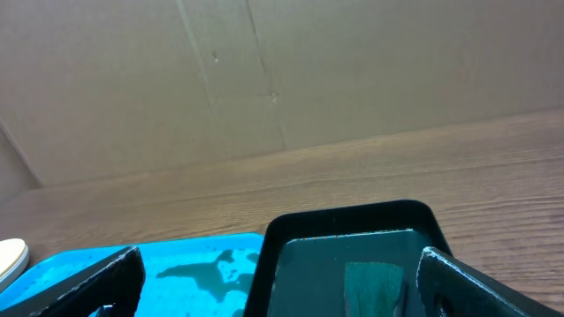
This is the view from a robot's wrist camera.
The camera sees point (171, 34) at a depth of 24 inches.
Subtracting the depth of point (247, 54) from that of point (247, 142) gives 4 inches.
Looking through the camera, point (208, 207) is about 21 inches away.
The depth of point (113, 199) is 26 inches.
